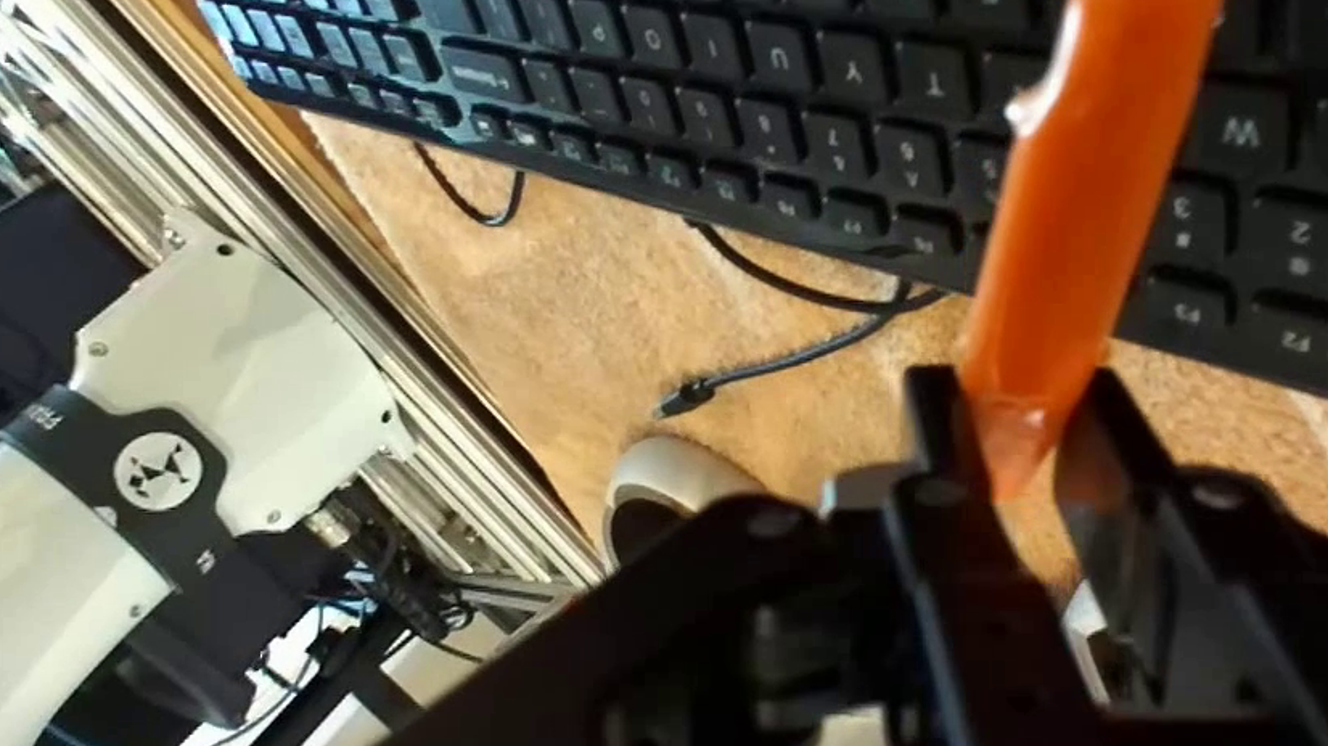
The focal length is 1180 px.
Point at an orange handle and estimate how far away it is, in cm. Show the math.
Location: (1097, 118)
Edges: (1013, 127), (1165, 178)
Span in pixels = √((1165 - 1013)² + (178 - 127)²) = 160 px
Real span ≈ 1.7 cm
Distance = focal length × real span / span in pixels = 1180 × 1.7 / 160 = 12.5 cm
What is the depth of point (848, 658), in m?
0.122
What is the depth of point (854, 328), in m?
0.348
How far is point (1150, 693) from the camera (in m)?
0.127
